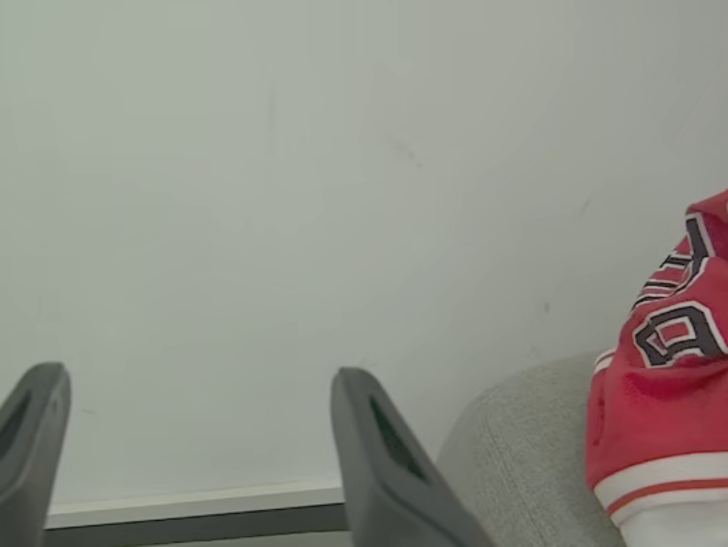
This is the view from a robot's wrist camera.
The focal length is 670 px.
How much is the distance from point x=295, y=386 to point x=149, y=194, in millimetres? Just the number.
247
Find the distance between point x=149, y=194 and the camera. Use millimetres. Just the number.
597
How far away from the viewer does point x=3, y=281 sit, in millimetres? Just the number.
606
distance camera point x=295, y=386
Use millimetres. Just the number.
690
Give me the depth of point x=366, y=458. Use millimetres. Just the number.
86
